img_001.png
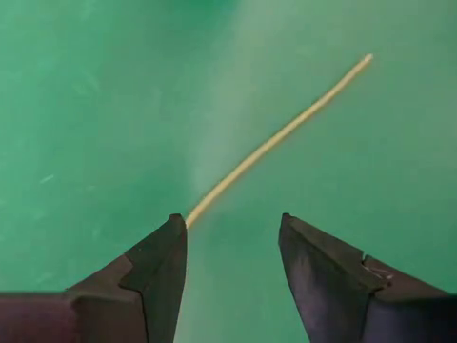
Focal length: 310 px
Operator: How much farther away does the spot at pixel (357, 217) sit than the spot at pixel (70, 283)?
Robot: 1.3 inches
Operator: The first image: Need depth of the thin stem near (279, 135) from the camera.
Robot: 7.4 inches
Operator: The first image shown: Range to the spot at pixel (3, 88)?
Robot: 6.3 inches
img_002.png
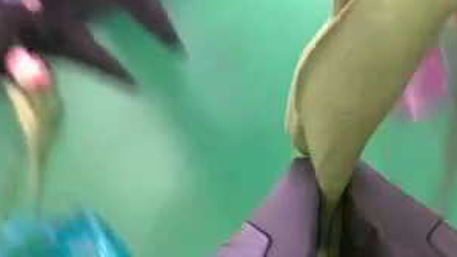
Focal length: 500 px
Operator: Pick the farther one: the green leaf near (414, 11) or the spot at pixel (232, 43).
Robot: the spot at pixel (232, 43)
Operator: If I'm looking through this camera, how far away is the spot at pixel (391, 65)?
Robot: 3.4 inches
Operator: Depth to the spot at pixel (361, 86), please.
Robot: 3.4 inches
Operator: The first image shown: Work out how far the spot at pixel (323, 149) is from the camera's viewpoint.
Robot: 7.6 inches
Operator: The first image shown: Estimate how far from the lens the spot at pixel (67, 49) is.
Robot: 6.5 inches
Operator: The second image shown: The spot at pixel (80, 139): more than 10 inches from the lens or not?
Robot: yes
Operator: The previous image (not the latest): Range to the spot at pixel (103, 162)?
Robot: 6.6 inches
